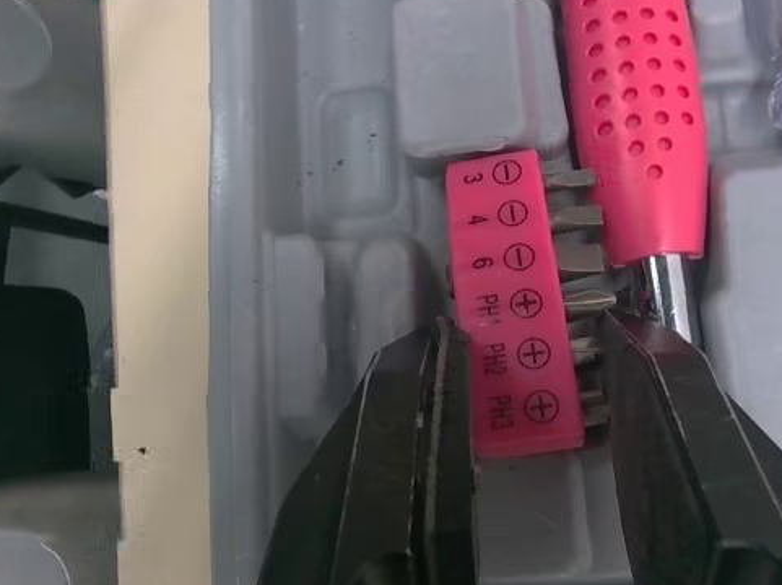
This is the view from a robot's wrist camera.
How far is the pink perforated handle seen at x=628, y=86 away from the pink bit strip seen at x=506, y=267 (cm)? 3.6 cm
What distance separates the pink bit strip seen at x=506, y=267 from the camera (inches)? 3.8 in
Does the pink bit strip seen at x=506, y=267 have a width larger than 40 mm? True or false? False
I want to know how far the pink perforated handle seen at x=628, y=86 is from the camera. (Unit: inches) 4.1 in
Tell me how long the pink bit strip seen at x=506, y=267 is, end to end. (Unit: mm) 47 mm
